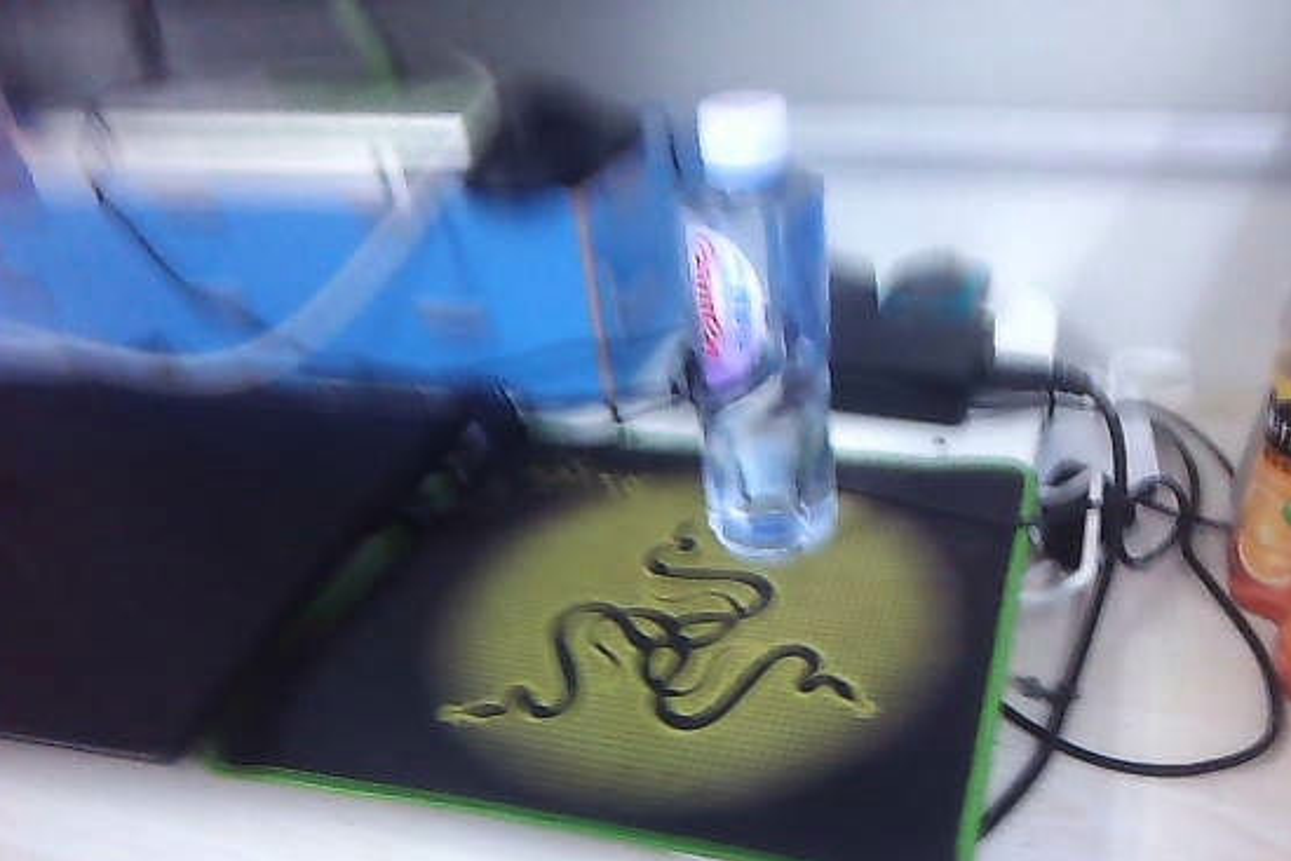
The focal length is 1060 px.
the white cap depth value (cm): 37.3
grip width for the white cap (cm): 3.1
